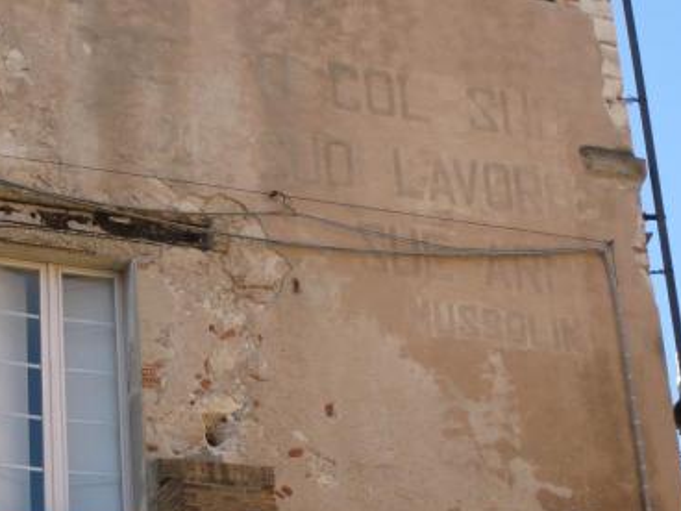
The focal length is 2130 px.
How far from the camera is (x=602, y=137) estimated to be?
1701cm

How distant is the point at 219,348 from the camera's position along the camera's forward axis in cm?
1471

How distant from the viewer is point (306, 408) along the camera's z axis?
48.5ft

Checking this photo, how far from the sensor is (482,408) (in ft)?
50.6

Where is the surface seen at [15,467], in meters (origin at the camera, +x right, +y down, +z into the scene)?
(-2.12, 1.38, 13.84)

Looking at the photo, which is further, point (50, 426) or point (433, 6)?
point (433, 6)

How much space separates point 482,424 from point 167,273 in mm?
2539

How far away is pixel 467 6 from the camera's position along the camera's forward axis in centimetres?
1696

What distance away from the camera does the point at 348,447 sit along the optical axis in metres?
14.8

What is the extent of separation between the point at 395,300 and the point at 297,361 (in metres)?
1.02

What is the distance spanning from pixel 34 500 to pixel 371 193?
3627mm

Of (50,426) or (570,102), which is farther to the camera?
(570,102)

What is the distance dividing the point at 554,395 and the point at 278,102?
9.72ft

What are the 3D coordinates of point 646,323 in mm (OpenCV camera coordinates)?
(2343, 517, 16392)

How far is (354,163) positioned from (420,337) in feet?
4.66

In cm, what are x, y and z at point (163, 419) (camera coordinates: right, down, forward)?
(-118, 110, 1427)

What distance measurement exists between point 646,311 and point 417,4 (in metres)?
2.98

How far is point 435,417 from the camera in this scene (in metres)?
15.2

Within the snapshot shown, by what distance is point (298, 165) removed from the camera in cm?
1564

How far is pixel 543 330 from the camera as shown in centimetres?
1599
